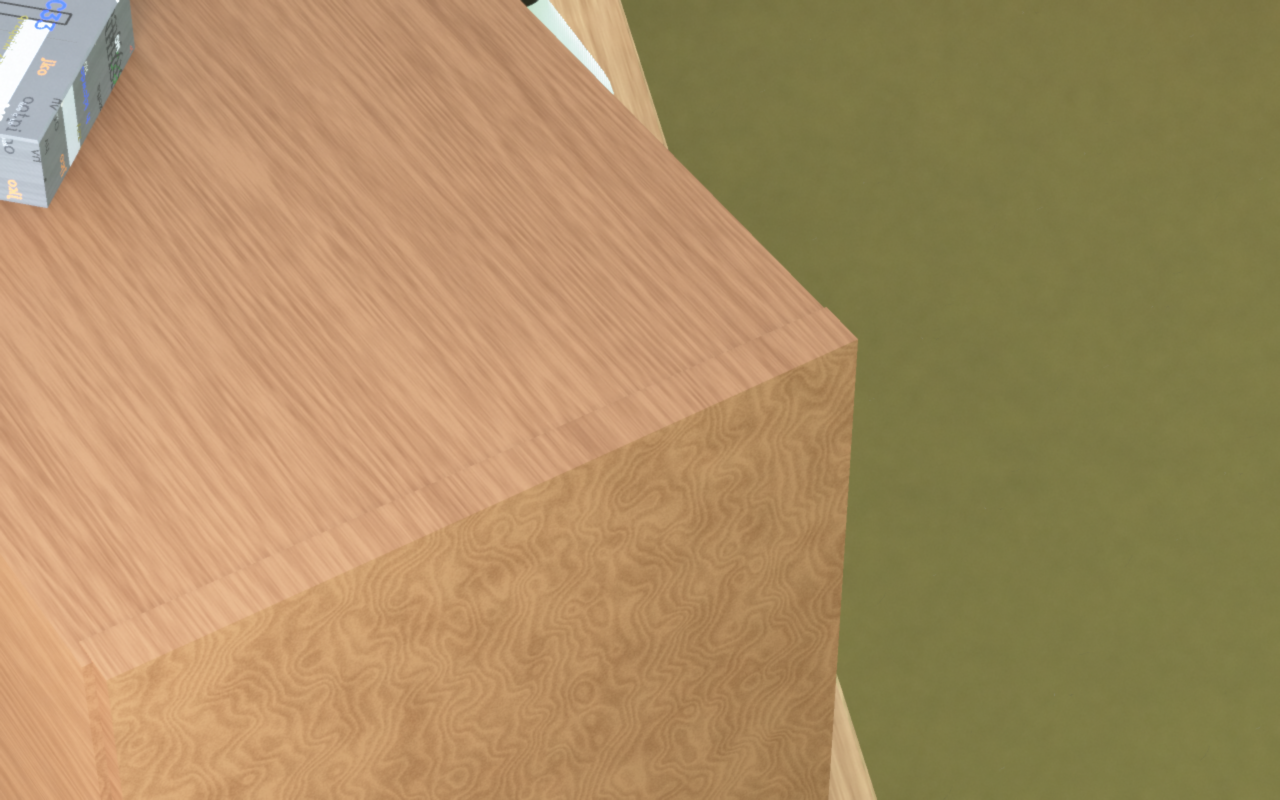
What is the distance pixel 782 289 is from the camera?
47.93 inches

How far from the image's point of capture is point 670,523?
3.952 ft

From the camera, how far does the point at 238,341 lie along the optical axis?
1.20 meters

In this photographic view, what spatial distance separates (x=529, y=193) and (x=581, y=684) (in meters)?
0.16

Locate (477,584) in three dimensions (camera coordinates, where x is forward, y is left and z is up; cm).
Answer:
(116.8, 5.0, -5.6)

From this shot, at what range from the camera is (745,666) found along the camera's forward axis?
1278 millimetres

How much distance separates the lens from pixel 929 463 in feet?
10.15

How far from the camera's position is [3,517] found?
114.4 cm

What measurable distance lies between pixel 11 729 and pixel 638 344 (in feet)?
0.77

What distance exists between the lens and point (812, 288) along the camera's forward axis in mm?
3240

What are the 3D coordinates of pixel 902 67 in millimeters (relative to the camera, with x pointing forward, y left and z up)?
(3449, -237, 300)

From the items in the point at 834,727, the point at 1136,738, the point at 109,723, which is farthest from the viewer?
the point at 1136,738

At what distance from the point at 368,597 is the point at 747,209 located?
2.19 m

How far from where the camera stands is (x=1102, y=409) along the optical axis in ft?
10.30

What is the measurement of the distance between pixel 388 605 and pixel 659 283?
14.6 centimetres

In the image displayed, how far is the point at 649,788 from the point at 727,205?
2047 mm

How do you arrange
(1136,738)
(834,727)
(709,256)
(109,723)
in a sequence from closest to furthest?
1. (109,723)
2. (709,256)
3. (834,727)
4. (1136,738)

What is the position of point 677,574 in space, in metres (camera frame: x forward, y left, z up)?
(1.224, -0.012, -0.056)

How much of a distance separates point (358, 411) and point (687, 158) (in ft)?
7.20

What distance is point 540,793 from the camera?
4.121 feet

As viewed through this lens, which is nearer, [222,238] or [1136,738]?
[222,238]

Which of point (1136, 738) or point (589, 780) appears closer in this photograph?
point (589, 780)
